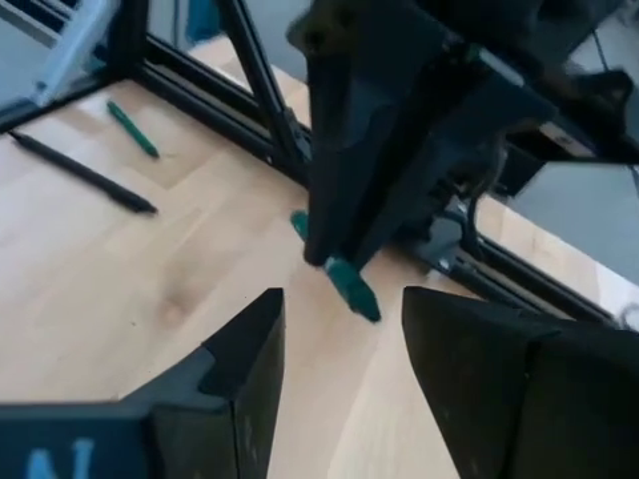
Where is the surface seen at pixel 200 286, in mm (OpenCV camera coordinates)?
(-98, 39, 349)

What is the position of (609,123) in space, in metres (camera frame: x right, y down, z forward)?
(0.095, -0.038, 0.140)

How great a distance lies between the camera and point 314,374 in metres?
0.338

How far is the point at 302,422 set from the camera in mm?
310

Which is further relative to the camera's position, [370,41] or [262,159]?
[262,159]

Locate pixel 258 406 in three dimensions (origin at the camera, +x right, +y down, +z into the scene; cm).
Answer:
(-1.0, 2.8, 7.1)

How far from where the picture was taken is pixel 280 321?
0.283 feet

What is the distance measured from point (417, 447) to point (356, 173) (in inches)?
11.02

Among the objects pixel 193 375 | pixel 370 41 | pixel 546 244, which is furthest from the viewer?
pixel 546 244

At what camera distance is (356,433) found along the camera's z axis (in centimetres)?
32.0

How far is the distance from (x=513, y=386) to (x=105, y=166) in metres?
0.409

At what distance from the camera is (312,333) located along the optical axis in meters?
0.360

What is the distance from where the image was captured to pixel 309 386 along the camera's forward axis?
0.329m

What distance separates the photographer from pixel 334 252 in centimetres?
13.2

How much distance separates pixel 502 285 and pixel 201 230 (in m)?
0.324

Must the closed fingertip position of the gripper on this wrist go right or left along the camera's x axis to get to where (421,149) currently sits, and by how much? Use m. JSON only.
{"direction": "right", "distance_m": 0.022}

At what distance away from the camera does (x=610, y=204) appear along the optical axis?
9.687 feet

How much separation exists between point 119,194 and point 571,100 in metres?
0.346

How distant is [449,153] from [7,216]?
0.343 meters

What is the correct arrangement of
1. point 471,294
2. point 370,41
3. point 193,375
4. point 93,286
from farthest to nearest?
point 471,294 → point 93,286 → point 370,41 → point 193,375

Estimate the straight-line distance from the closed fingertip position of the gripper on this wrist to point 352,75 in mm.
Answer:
63

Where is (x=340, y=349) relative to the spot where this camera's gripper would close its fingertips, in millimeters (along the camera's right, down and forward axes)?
(9, 75, 251)

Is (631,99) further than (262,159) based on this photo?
No

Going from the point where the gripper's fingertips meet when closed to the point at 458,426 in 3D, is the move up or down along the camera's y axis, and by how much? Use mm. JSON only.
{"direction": "down", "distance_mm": 18}

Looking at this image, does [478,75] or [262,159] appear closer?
[478,75]

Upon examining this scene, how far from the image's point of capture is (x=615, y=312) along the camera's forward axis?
53.2 cm

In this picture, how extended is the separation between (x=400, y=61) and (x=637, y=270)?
299.9 cm
